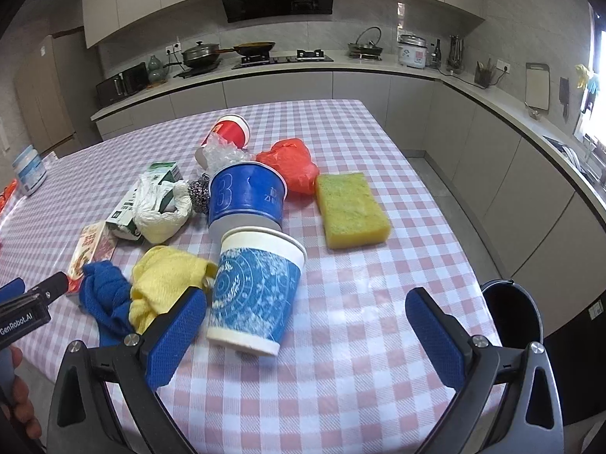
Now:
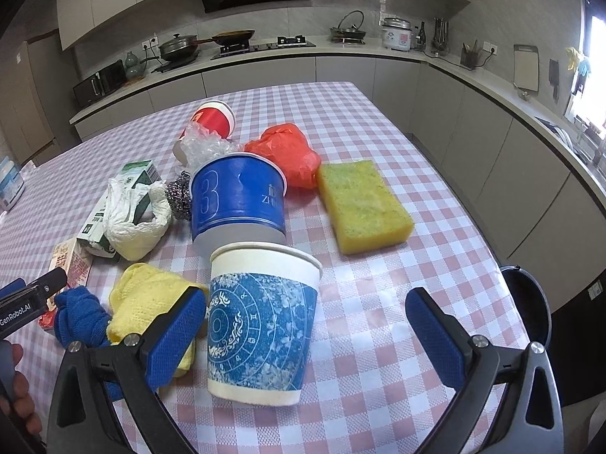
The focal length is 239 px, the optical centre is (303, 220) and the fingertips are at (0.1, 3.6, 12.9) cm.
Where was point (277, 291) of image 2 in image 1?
[267, 262]
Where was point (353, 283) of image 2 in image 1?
[335, 272]
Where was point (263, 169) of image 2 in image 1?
[268, 175]
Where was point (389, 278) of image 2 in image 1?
[366, 270]
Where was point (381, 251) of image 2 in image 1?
[362, 248]
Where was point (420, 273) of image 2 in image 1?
[394, 269]
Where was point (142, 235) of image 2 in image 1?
[166, 222]
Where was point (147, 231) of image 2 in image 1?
[170, 219]
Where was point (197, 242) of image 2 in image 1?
[211, 228]
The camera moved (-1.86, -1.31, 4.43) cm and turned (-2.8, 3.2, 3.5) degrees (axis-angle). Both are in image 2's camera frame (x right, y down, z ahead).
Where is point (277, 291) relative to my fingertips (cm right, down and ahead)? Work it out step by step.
Match in image 1: (267, 262)
Lens distortion: small
Corrected for the turn = (267, 262) rotated by (2.8, -3.2, -3.5) degrees = (256, 253)
Shift in y = 253 - 291 = -38 px
Pixels from centre = 253 - 220 = 33 px
Depth = (focal length · move down - pixels from centre · move ahead) / shift = (239 · (-1.31) - 33 · 4.43) / (-38) = (-313.09 - 146.19) / (-38) = -459.28 / (-38) = 12.1 cm
Right of the camera = (x - centre x) · depth / focal length = (277 - 303) · 12.1 / 239 = -1.3 cm
Down from the camera = (y - centre y) · depth / focal length = (291 - 220) · 12.1 / 239 = 3.6 cm
Offset = (right, down, depth) - fingertips = (-1.3, 3.6, 12.1) - (0.1, 3.6, 12.9) = (-1.4, 0.0, -0.8) cm
Is that point where the fingertips would close? yes
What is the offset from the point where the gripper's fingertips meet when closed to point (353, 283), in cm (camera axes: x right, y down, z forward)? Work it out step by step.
Match in image 1: (335, 272)
Lens distortion: small
Corrected for the turn = (335, 272) rotated by (2.8, -3.2, -3.5) degrees = (324, 258)
Shift in x = 324 - 353 = -29 px
Pixels from centre = 324 - 303 = 21 px
Depth = (focal length · move right - pixels from centre · move ahead) / shift = (239 · (-1.86) - 21 · 4.43) / (-29) = (-444.54 - 93.03) / (-29) = -537.57 / (-29) = 18.5 cm
Right of the camera ≈ 4.1 cm
Down from the camera ≈ 5.1 cm
Offset = (right, down, depth) - fingertips = (4.1, 5.1, 18.5) - (0.1, 3.6, 12.9) = (4.0, 1.5, 5.6) cm
Is that point where the fingertips would close? no
